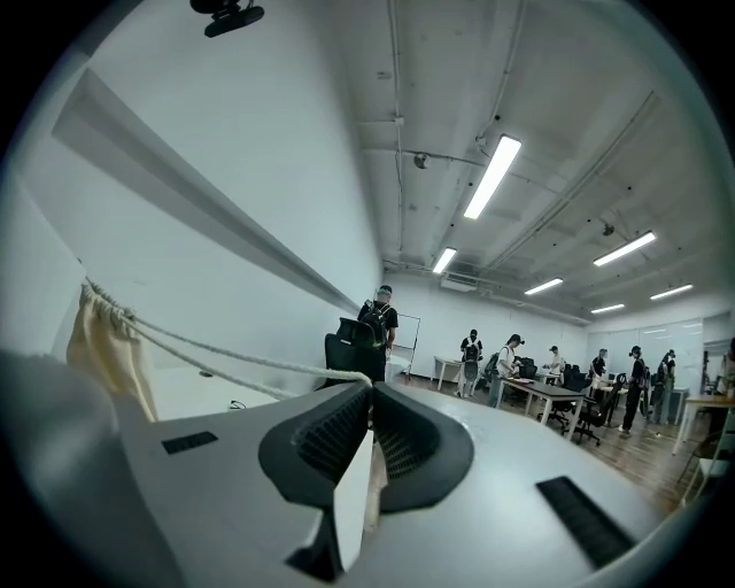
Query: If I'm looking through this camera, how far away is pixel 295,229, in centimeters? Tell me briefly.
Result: Measured from the camera, pixel 295,229 is 103.7cm away.
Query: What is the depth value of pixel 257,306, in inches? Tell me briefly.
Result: Relative to the camera, pixel 257,306 sits at a depth of 41.6in.
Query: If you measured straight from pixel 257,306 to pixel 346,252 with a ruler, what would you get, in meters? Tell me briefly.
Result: The segment joining pixel 257,306 and pixel 346,252 has a length of 1.232m.
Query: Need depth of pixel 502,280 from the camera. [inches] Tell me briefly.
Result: Along the camera's viewing axis, pixel 502,280 is 172.2in out.
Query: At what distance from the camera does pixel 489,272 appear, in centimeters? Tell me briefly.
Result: The camera is separated from pixel 489,272 by 443.9cm.
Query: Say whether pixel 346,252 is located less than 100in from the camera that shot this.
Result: Yes
